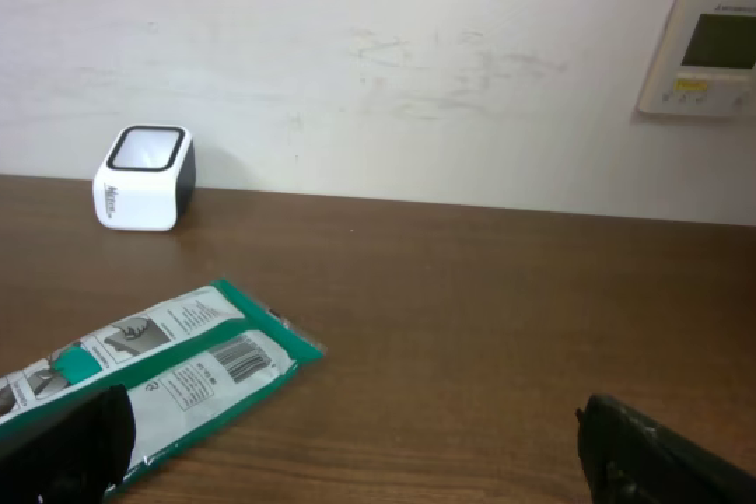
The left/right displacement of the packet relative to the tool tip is 103 mm to the left.
